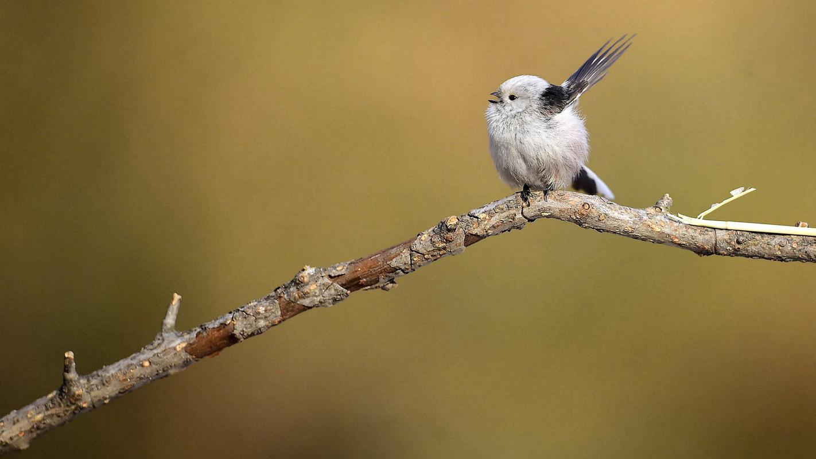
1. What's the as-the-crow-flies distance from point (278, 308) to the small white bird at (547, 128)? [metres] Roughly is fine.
0.15 m
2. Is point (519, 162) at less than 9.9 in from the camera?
no
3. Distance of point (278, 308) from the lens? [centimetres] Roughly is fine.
36 cm
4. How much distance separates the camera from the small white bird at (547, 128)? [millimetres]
368 mm
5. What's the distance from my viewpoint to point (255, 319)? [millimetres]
359 mm
